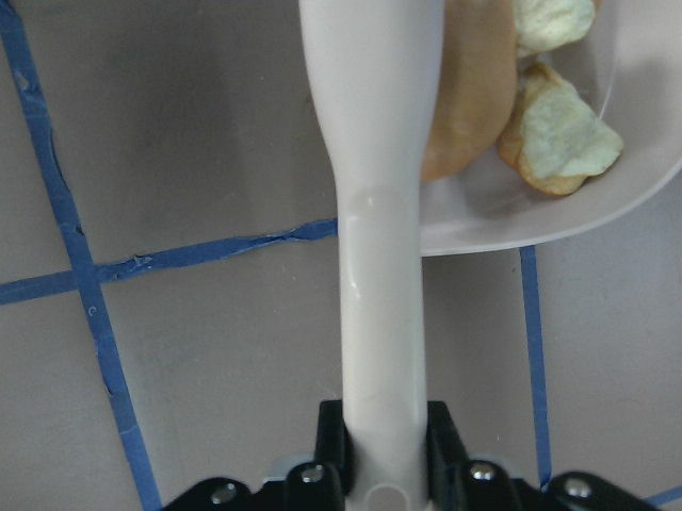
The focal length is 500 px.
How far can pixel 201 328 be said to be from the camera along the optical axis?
261 mm

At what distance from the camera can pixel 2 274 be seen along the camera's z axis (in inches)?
9.21

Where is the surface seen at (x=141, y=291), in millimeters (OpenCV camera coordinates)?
(-104, 17, 249)

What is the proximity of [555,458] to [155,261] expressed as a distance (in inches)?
11.19

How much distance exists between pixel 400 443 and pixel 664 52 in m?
0.24

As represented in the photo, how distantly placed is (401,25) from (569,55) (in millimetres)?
172

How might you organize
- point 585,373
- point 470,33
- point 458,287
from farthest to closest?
point 585,373, point 458,287, point 470,33

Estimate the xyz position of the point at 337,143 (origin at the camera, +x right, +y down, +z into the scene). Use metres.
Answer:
(-0.004, -0.032, 0.140)

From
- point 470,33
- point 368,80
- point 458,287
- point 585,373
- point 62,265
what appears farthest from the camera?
point 585,373

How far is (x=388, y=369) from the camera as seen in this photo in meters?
0.13

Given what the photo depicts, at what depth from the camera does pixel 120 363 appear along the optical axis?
25.7cm

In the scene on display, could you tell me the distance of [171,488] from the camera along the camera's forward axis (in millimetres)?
281

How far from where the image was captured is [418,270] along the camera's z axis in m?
0.14

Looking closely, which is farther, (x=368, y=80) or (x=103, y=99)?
(x=103, y=99)

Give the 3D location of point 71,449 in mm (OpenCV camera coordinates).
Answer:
(-147, 102, 264)

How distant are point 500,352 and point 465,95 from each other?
16.0 cm

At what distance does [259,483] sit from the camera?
0.29 meters

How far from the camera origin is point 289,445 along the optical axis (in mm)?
290

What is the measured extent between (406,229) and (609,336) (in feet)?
0.80

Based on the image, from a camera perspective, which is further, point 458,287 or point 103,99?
point 458,287

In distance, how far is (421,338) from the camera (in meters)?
0.14

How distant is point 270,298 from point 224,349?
3.7 centimetres

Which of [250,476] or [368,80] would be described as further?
[250,476]
